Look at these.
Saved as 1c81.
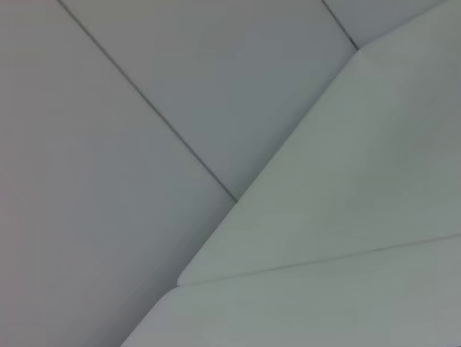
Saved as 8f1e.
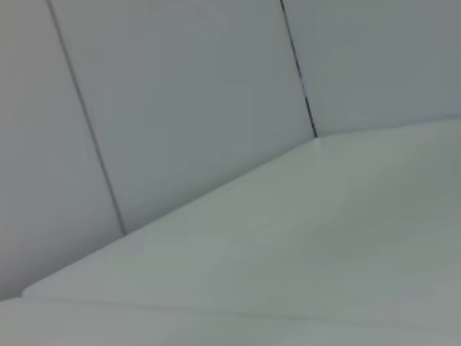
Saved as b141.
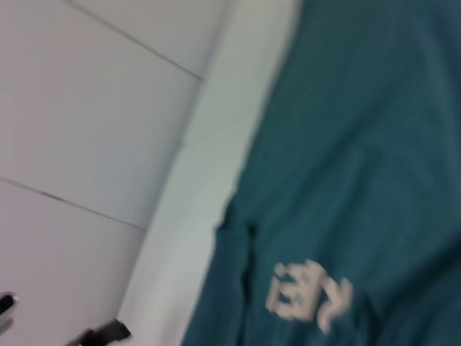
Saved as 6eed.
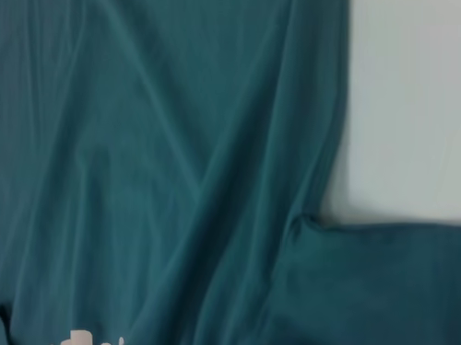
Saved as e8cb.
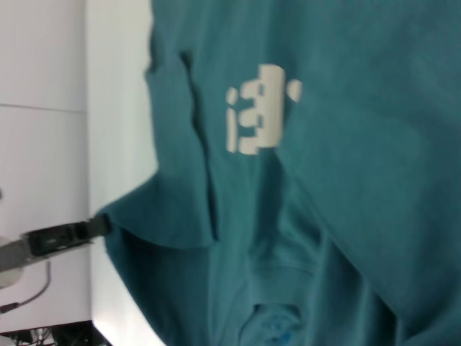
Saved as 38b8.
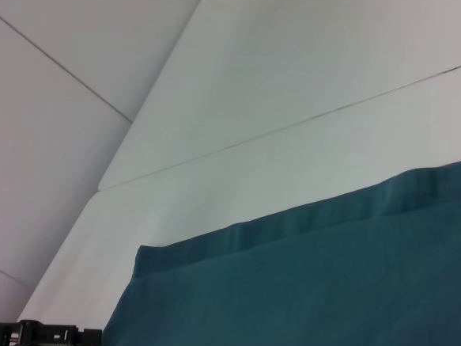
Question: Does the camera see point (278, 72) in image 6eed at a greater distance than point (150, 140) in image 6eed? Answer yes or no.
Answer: No

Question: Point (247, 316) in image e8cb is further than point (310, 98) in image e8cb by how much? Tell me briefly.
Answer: Approximately 4 inches.

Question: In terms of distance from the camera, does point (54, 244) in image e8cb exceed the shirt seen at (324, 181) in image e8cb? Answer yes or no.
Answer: Yes

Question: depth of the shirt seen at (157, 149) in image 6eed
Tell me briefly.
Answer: 14 inches.

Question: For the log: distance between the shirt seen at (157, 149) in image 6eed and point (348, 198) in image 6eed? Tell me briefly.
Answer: Around 6 inches.

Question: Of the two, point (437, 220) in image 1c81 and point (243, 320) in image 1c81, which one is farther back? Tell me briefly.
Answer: point (243, 320) in image 1c81

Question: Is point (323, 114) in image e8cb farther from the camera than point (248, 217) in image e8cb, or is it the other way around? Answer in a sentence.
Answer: Point (248, 217) in image e8cb sits farther back.

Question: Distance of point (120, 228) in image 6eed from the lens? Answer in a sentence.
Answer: I'd say 14 inches.

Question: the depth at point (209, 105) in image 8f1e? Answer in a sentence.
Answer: The depth is 46 inches.

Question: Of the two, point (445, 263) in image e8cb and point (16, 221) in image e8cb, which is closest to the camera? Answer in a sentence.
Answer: Point (445, 263) in image e8cb is in front.

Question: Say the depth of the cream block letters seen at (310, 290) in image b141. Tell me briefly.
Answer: 16 inches, roughly.

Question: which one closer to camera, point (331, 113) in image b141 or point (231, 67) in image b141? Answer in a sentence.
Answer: It's point (331, 113) in image b141.

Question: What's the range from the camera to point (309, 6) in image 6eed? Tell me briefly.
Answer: Maybe 10 inches.

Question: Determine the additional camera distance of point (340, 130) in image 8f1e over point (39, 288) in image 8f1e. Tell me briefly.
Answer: 15 inches more distance.

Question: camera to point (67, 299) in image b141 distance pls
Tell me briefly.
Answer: 36 inches, roughly.

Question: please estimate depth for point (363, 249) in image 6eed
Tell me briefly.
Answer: Maybe 9 inches.

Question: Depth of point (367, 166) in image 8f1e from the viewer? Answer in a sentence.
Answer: It's roughly 39 inches from the lens.

